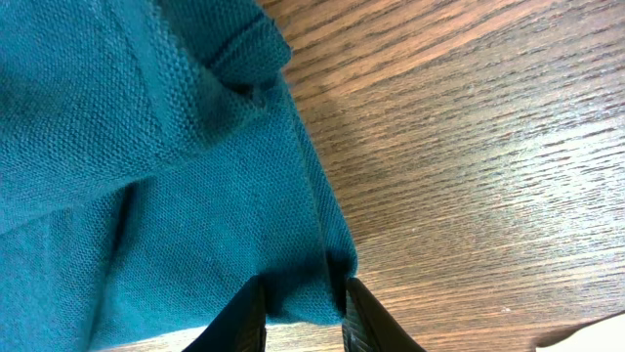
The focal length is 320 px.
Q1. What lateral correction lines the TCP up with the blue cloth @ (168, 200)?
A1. Just about 1.8in to the left.

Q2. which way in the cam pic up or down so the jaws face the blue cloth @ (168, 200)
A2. Head up to aim at the blue cloth @ (168, 200).

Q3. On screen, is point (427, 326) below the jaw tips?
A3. Yes.

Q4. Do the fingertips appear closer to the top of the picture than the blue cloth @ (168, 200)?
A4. No.

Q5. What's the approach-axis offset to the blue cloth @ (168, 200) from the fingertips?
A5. 0.6in from the fingertips.

